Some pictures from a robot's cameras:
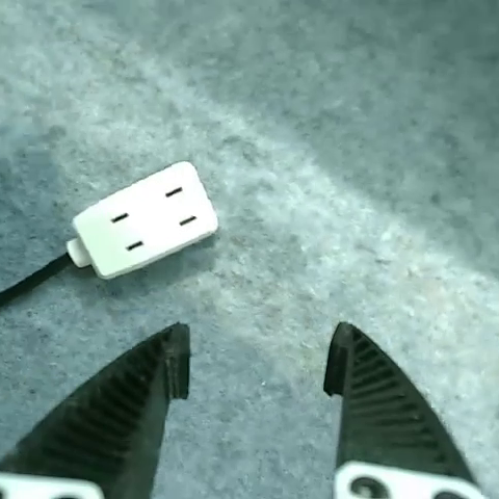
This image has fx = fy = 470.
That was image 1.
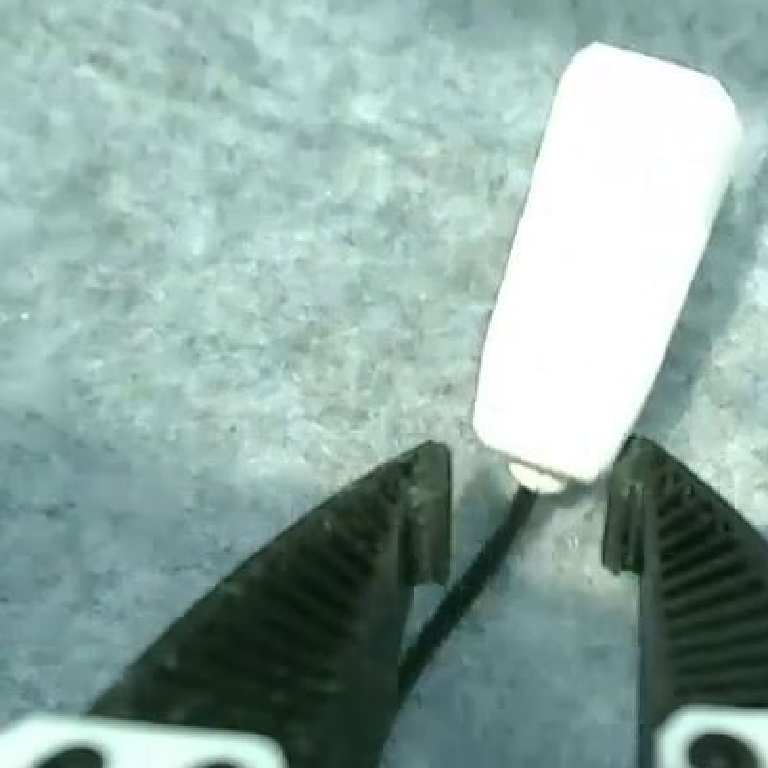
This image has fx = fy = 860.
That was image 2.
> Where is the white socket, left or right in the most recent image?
Right
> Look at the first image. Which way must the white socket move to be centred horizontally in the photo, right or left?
Right
